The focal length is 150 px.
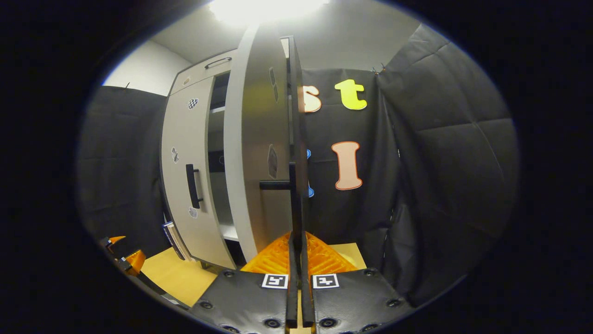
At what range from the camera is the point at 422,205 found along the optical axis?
1.407 ft

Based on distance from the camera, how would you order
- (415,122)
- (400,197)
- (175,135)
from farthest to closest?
(400,197) → (415,122) → (175,135)

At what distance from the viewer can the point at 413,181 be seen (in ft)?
1.62

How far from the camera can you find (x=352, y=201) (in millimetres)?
698

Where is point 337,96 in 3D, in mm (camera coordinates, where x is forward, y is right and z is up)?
(698, 216, 453)

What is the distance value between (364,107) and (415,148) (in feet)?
1.19

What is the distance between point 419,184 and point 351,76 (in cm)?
74.5

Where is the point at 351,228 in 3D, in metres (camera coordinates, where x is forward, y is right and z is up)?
(0.700, 0.287, -0.344)

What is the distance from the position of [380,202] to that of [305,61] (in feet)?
3.44

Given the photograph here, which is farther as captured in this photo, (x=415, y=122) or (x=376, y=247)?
(x=376, y=247)

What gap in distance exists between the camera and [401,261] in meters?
0.45

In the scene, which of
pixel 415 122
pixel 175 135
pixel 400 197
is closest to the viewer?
pixel 175 135

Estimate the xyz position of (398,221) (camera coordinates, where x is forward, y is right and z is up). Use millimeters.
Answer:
(561, 485, -275)

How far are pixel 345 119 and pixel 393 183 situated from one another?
43.2 centimetres

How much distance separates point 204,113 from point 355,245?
31.90 inches

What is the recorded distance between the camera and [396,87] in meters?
0.48

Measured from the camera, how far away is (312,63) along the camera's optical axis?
728 millimetres

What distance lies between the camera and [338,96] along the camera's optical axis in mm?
696

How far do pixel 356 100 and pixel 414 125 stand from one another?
355 millimetres

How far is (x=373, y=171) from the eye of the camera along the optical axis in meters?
0.66

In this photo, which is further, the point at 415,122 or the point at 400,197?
the point at 400,197

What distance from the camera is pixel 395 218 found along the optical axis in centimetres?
58.0

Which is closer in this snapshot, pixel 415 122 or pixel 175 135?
pixel 175 135
